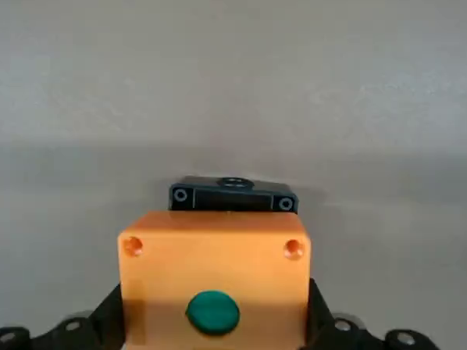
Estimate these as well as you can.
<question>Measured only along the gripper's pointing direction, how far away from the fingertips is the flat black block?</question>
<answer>1.1 cm</answer>
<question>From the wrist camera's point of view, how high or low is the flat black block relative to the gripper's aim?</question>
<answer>up by 4.5 cm</answer>
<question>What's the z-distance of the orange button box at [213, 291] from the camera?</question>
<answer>12.3 cm</answer>
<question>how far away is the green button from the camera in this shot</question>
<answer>12.4 cm</answer>
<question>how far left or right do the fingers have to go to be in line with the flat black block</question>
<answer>right by 0.6 cm</answer>
